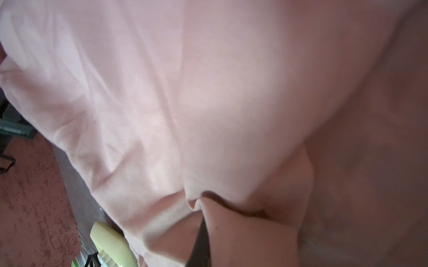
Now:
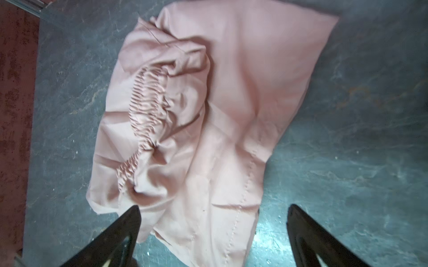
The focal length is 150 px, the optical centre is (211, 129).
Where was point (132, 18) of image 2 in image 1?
out of view
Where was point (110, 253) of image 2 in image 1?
on the gripper
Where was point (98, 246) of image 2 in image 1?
on the gripper
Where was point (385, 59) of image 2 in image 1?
out of view
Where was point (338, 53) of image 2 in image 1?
out of view
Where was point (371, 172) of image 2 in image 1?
out of view
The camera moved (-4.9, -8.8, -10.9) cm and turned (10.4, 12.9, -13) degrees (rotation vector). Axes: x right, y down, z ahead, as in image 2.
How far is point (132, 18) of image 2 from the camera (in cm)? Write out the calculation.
Match in image 1: out of view, so can't triangulate
Depth ≈ 29.1 cm
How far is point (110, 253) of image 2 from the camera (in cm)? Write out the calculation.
Match in image 1: it moves with the camera, so can't triangulate
Depth ≈ 7.0 cm
